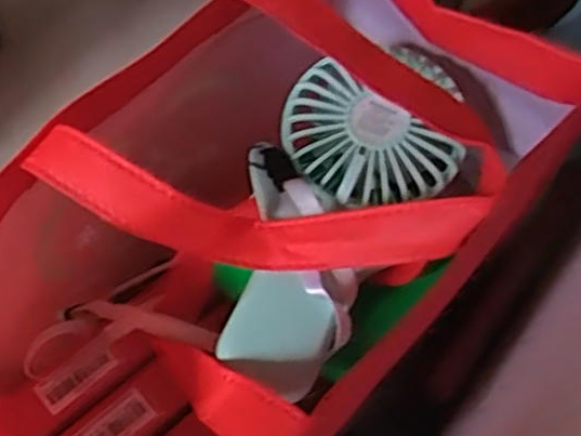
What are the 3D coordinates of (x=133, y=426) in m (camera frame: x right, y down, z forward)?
(-0.084, 0.111, 0.381)

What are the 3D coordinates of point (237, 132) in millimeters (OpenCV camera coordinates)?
(-36, -53, 469)

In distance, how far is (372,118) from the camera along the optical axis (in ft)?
1.17

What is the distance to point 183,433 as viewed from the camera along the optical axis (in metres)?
0.38

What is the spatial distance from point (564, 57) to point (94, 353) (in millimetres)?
264

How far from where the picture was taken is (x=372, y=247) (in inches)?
12.00

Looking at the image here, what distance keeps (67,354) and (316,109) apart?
7.24 inches

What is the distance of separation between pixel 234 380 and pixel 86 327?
13.4 cm

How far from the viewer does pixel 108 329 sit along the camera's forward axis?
39.2 cm

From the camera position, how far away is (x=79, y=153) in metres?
0.29

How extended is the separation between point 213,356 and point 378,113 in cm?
13.5

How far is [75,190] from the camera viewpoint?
0.28 meters

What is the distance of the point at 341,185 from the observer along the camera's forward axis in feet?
1.15

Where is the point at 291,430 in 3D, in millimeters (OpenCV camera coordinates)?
(-1, 74, 260)

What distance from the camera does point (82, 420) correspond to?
1.245 feet

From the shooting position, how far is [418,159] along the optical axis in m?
0.35

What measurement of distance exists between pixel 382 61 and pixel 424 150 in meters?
0.06

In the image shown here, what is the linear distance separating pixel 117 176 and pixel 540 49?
0.610ft
